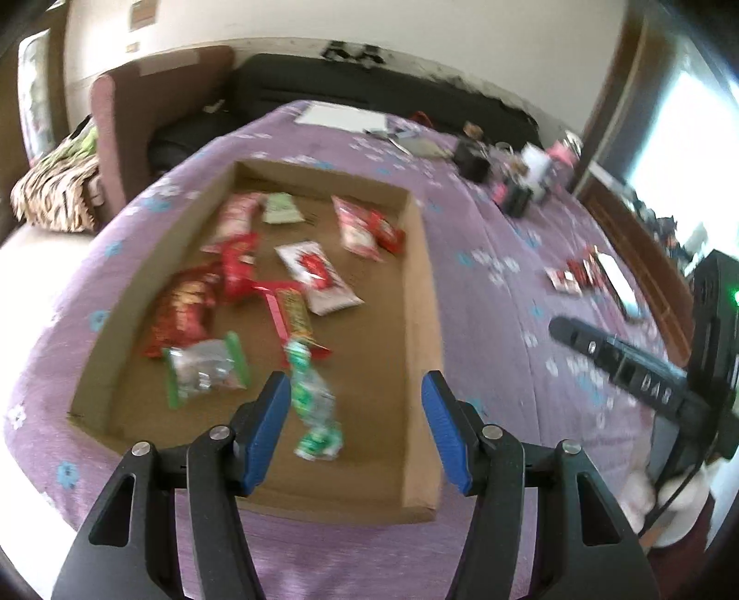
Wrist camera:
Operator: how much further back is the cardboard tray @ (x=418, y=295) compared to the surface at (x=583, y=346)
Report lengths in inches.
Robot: ~3.2 in
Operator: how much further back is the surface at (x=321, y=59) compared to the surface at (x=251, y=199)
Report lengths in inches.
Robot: ~34.6 in
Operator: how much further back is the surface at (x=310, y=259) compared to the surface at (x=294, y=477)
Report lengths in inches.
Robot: ~3.5 in
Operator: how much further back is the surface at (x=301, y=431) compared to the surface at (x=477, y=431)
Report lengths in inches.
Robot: ~3.1 in
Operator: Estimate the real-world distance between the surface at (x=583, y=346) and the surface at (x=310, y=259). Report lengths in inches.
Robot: ~8.2 in
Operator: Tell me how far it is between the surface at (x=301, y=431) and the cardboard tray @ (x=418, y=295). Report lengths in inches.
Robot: ~5.2 in
